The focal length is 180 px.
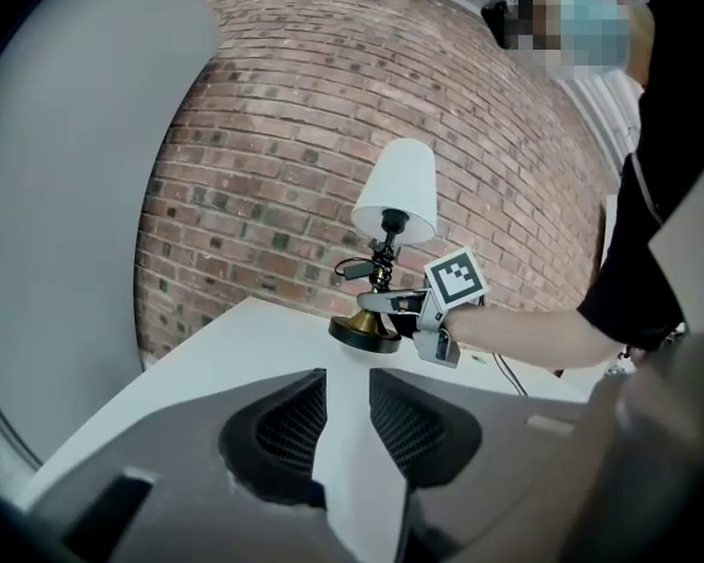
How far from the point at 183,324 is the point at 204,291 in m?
0.155

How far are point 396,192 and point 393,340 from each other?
25.3cm

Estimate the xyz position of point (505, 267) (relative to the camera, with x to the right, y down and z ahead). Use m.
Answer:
(0.549, -0.050, 0.547)

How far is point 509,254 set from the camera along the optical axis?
53.9cm

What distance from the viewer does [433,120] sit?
42.3cm

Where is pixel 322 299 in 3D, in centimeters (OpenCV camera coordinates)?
(-8.1, 4.8, 49.1)

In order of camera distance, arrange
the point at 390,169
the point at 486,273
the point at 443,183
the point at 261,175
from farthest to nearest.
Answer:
the point at 486,273 → the point at 443,183 → the point at 261,175 → the point at 390,169

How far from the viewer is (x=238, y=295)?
0.462m

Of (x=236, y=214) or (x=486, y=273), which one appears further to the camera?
(x=486, y=273)

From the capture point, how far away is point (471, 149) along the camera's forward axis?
0.453 metres

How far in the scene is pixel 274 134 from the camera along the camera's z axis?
388 mm

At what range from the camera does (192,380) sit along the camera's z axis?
0.544ft

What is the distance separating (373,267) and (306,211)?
0.804 feet

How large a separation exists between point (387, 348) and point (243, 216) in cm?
46.6

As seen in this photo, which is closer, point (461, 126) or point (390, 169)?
point (390, 169)

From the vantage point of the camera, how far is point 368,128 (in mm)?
413

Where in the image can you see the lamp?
[380, 232]

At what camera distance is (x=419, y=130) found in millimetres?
427
